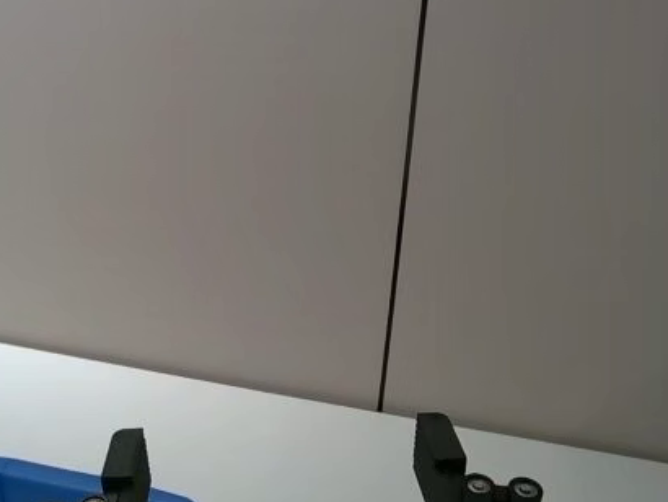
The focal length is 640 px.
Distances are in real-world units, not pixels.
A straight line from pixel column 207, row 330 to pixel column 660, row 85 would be 404mm long.
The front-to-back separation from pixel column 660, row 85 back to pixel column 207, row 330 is 142mm.
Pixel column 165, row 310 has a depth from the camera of 592mm.
